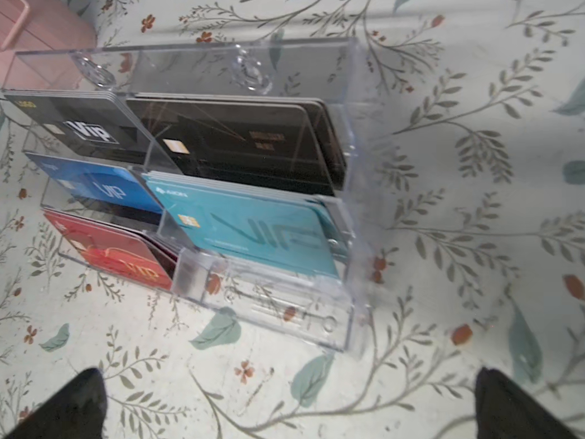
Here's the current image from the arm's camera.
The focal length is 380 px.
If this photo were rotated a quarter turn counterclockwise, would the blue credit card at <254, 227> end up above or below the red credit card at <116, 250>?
above

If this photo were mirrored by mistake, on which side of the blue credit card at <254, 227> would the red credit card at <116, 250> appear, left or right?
right

